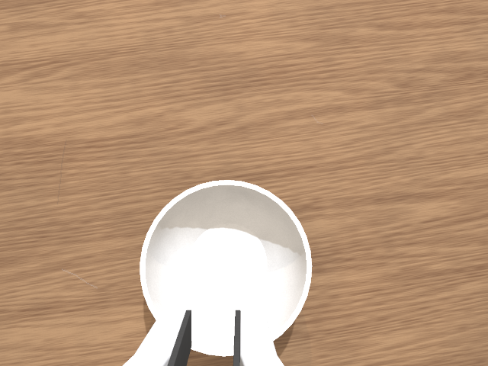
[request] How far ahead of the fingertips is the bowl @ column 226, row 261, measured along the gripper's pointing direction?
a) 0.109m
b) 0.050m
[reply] a
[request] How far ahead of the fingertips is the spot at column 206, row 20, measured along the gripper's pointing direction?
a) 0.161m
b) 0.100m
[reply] a
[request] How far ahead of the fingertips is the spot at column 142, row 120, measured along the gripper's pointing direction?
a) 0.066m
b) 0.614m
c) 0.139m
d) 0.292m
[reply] c
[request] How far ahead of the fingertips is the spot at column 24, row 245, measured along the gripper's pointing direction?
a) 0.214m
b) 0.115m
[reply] b
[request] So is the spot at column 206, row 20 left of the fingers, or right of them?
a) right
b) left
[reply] b
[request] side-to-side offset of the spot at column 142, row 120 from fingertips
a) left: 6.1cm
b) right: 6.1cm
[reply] a
